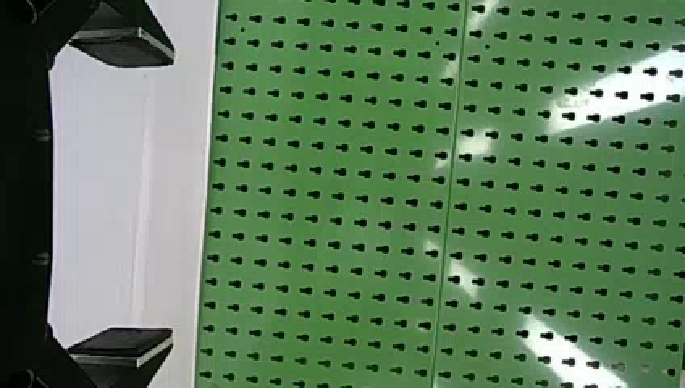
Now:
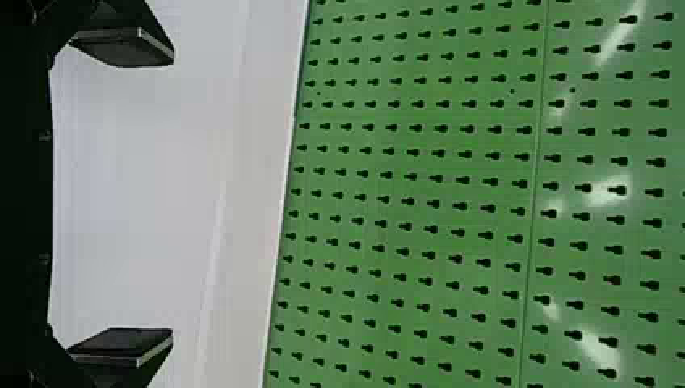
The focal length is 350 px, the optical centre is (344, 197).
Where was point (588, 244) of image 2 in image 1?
[493, 182]
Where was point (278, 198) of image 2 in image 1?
[202, 145]
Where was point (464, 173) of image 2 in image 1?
[393, 120]
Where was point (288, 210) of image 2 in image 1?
[213, 158]
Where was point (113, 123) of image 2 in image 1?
out of view
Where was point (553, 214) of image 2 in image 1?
[466, 157]
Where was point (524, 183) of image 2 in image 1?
[444, 129]
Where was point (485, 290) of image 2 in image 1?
[410, 226]
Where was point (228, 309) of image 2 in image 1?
[159, 266]
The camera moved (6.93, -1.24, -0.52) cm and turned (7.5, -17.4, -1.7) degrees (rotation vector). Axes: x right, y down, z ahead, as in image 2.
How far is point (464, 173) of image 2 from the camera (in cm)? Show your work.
Same point in image 1: (393, 120)
Lens distortion: small
With the camera's turn undone = (393, 120) rotated by (-7.5, 17.4, 1.7) degrees = (510, 166)
Disparity in x = 510 - 464 = 46 px
Pixels from centre = 510 - 344 = 166 px
Depth = (focal length * move right - pixels from centre * move ahead) / disparity = (350 * 6.93 - 166 * (-0.52)) / 46 = (2425.5 - (-86.32)) / 46 = 2511.82 / 46 = 54.6 cm
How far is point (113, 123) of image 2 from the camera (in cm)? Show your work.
Same point in image 1: out of view, so can't triangulate
Depth by eye ≈ 37.1 cm
